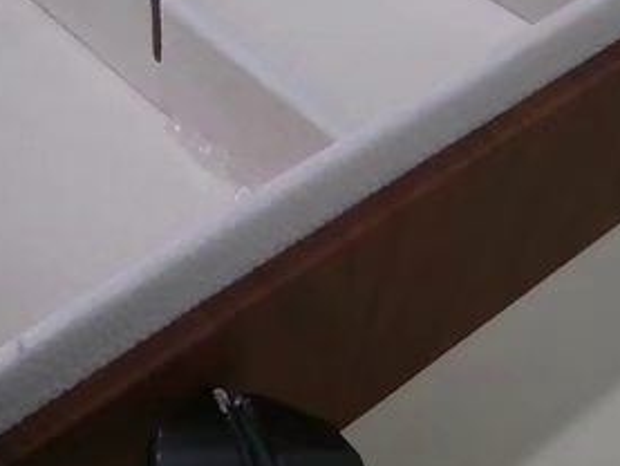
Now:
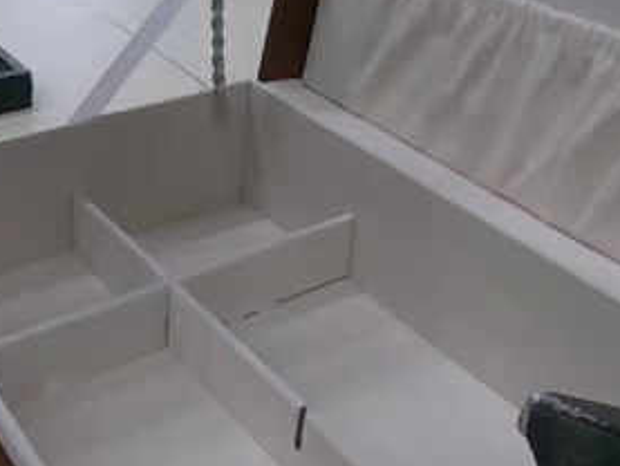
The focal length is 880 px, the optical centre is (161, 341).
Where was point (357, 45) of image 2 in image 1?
out of view
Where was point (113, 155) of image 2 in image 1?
out of view
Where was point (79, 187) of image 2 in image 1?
out of view
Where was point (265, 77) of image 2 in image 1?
out of view
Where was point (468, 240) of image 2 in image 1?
out of view
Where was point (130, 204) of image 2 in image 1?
out of view
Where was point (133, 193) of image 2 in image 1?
out of view
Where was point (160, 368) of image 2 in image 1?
out of view
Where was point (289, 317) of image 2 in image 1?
out of view
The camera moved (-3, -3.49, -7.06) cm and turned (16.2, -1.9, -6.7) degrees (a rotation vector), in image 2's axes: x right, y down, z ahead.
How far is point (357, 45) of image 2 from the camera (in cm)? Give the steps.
In image 1: out of view, so can't triangulate
Depth by eye ≈ 32.8 cm
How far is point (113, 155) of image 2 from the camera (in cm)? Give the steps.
In image 1: out of view, so can't triangulate
Depth by eye ≈ 33.2 cm
